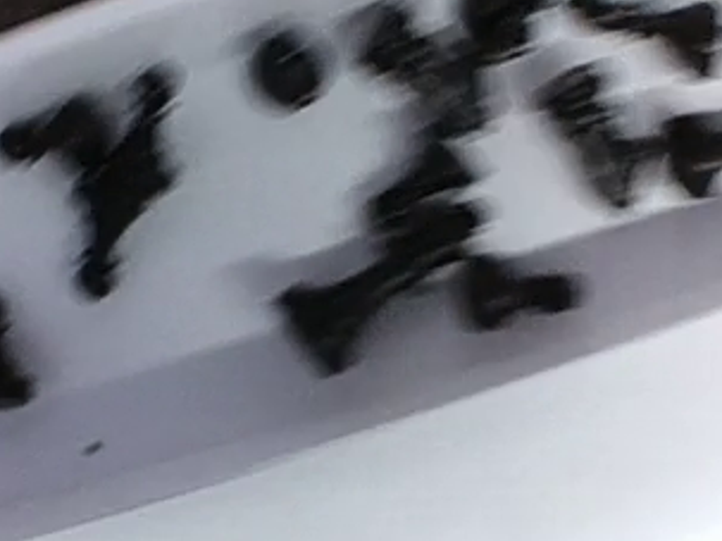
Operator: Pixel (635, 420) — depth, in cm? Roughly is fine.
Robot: 17 centimeters.
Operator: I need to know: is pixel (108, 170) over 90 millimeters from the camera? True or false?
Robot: True.
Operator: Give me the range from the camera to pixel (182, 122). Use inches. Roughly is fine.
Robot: 7 inches.
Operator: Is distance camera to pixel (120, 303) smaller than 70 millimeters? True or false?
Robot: False.
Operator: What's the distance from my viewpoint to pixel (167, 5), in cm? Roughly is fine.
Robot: 13 centimeters.
